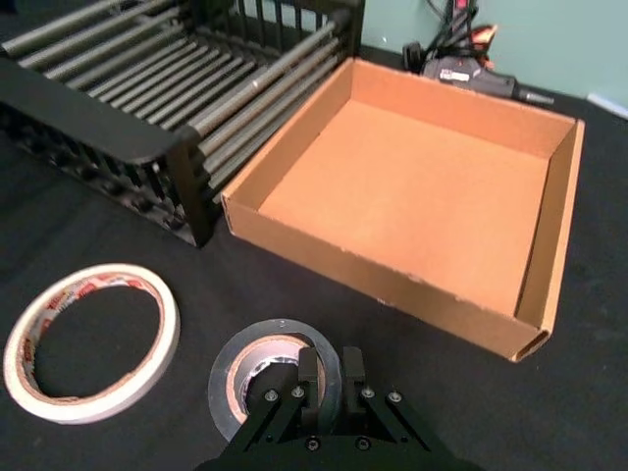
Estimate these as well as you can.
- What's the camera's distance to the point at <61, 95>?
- ~23.0 cm
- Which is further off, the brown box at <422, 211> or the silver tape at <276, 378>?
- The brown box
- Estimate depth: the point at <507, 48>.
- ~38.6 cm
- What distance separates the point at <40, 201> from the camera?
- ~30.0 cm
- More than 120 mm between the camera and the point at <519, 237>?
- Yes
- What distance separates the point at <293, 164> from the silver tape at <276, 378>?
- ~17.6 cm
